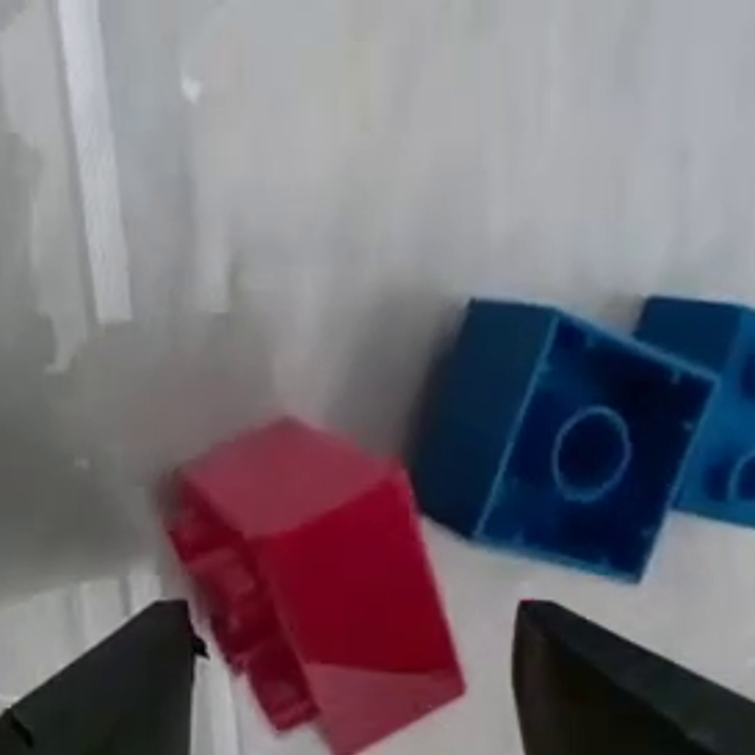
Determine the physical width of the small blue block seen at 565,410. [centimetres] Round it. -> 4 cm
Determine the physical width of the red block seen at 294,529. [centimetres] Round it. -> 3 cm
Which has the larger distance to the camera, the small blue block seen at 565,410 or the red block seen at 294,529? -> the small blue block
